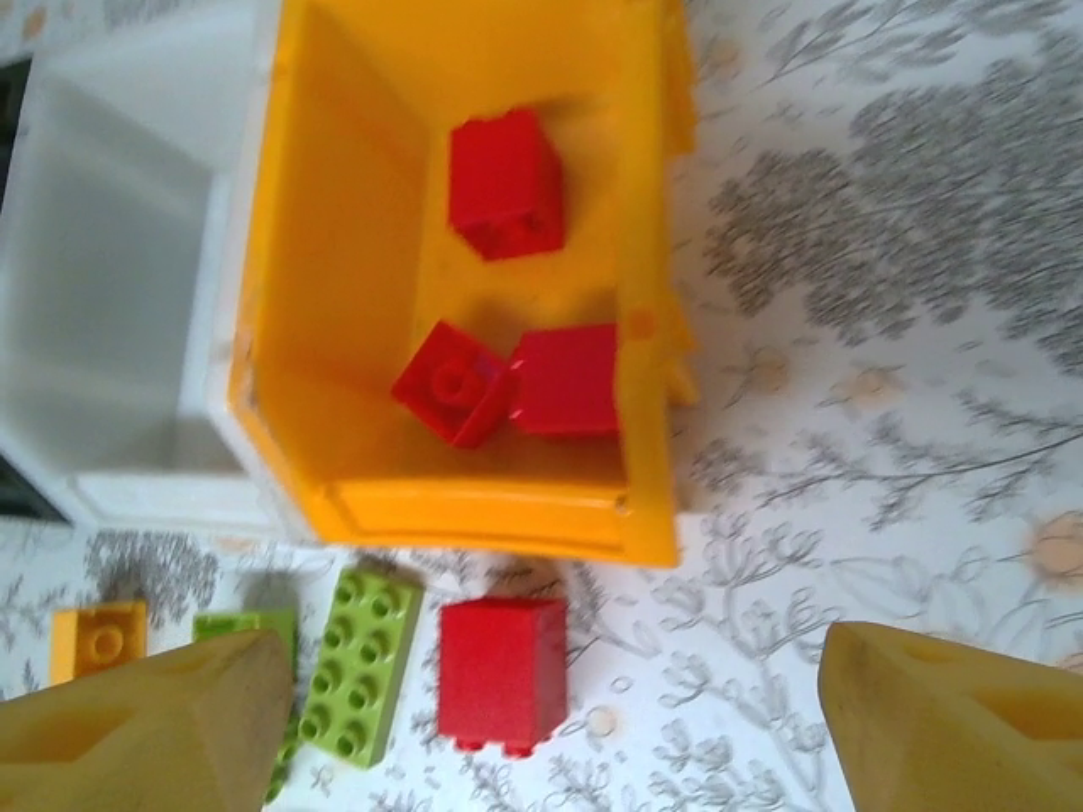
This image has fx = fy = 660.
Q: Want the long green lego at pixel (347, 714) farther from the image centre? Push it from which side, left or right?
A: right
Q: If this image were projected onto a see-through screen, is the long green lego at pixel (347, 714) on the left or right for viewers on the projector's side?
A: left
